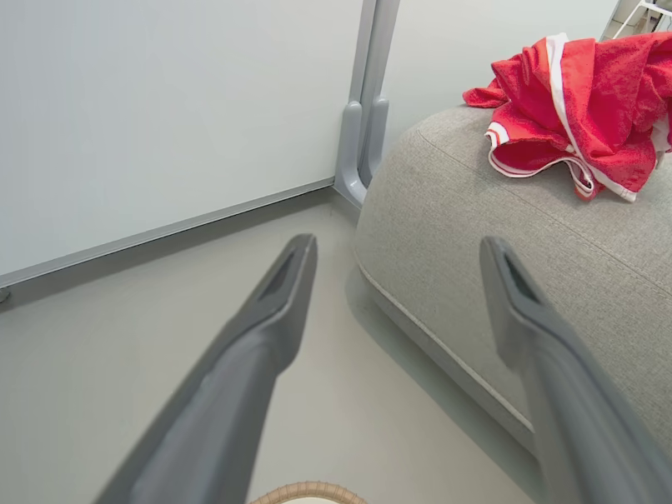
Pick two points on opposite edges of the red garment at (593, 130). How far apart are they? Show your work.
Real span ≈ 14.4 cm
Edges: (591, 39), (595, 194)
Span in the image = √((595 - 591)² + (194 - 39)²) = 155 px
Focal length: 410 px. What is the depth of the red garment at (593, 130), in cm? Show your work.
Distance from the camera = focal length × real span / span in the image = 410 × 14.4 / 155 = 38.1 cm
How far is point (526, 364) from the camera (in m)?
0.079
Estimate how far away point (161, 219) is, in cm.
60.6
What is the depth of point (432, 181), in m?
0.456
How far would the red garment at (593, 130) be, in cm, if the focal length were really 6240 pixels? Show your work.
Distance from the camera = focal length × real span / span in the image = 6240 × 14.4 / 155 = 579.7 cm
